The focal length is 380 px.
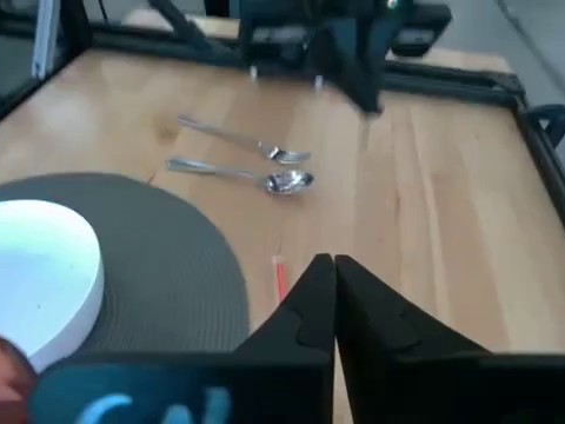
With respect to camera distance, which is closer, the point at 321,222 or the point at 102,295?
the point at 102,295

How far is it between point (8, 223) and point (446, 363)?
384 millimetres

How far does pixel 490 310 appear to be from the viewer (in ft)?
1.27

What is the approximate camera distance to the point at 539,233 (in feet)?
1.57

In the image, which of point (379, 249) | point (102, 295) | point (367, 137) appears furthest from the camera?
point (367, 137)

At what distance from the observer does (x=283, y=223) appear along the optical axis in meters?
0.45

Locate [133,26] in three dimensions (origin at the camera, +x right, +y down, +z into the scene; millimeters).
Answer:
(-297, -370, 763)

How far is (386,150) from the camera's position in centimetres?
59.0

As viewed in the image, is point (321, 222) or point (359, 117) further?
point (359, 117)

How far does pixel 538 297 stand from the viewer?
1.331 ft

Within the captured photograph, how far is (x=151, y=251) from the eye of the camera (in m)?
0.39

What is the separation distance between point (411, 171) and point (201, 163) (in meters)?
0.30

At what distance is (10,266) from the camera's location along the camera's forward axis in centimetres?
31.9

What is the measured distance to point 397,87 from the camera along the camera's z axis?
0.72 metres

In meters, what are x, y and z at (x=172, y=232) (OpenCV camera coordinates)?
(-0.119, 0.022, 0.417)

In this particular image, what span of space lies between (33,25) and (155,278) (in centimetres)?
63.3

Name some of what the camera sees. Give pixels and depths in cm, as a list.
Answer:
- fork (232, 139): 56.5 cm
- spoon (250, 177): 50.5 cm

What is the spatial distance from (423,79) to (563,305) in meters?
0.47
